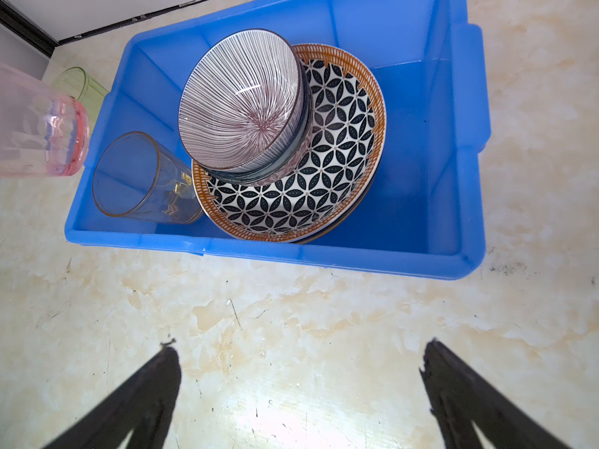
Question: Quick one: depth of the spot at pixel (588, 188) (centimeters)? Reply in plain English.
Answer: Measured from the camera, the spot at pixel (588, 188) is 21 cm away.

Question: The spot at pixel (274, 40) further away than the spot at pixel (577, 90)? Return a boolean.
Answer: false

Question: What is the range offset of the spot at pixel (157, 226) behind the spot at pixel (160, 201) (centimeters)? Reply in plain English.
Answer: The spot at pixel (157, 226) sits deeper in the scene than the spot at pixel (160, 201), by 9 cm.

